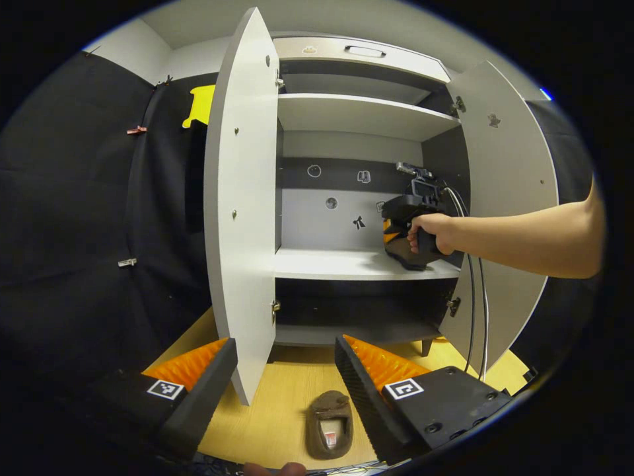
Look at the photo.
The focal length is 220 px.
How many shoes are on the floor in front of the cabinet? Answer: One
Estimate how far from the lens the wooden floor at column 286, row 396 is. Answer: 36.1cm
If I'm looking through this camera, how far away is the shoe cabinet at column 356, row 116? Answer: 49.2cm
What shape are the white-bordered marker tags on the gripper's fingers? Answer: Square
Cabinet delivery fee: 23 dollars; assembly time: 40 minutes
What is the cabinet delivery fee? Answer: 23 dollars
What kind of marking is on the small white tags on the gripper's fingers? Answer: A black-and-white marker pattern
